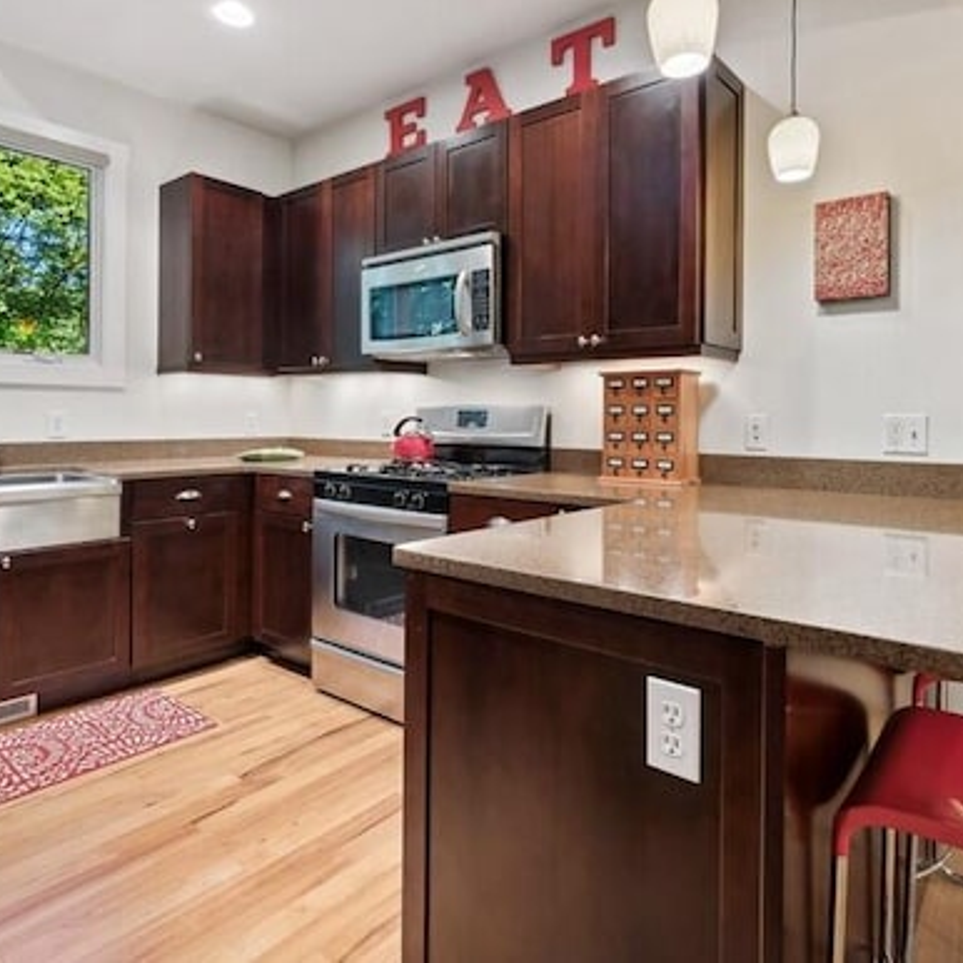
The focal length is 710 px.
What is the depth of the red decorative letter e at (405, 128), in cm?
359.4
